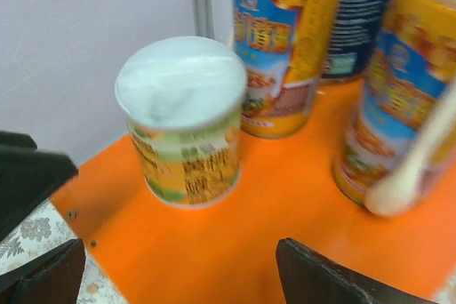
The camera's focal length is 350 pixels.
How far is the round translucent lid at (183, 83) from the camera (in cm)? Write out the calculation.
Actual size: about 7.3 cm
Opposite edges: (116, 83), (245, 83)
Size in pixels = 245 - 116 = 129 px
Distance from the camera = focal length * actual size / size in pixels = 350 * 7.3 / 129 = 19.8 cm
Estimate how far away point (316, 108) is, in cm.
28.7
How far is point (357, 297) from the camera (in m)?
0.083
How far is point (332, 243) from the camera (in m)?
0.223
